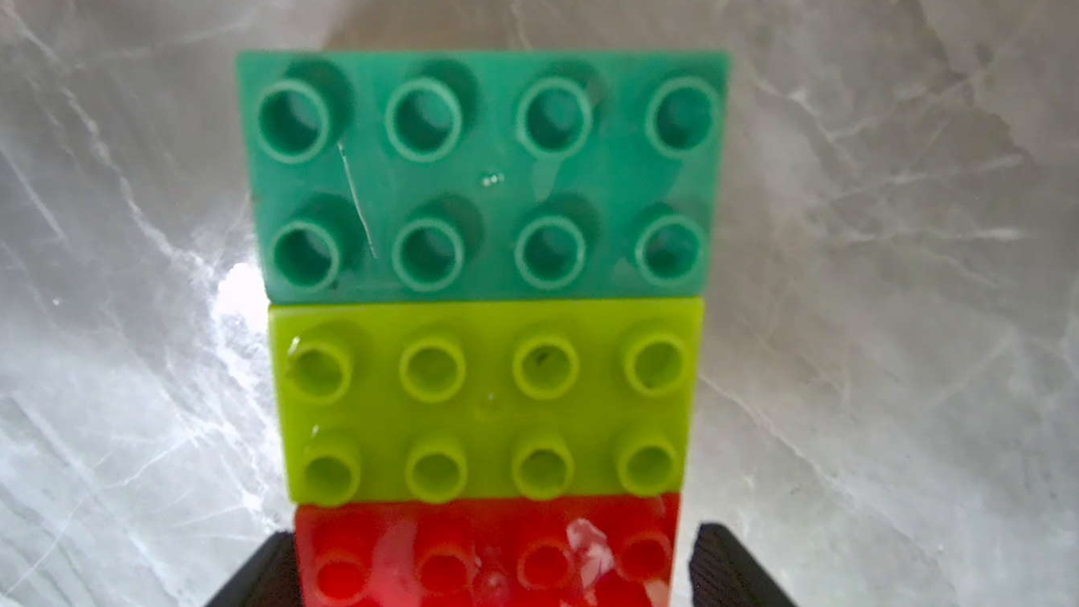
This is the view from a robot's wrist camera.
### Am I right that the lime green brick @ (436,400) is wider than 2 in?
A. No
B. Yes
A. No

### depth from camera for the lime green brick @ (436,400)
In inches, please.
3 in

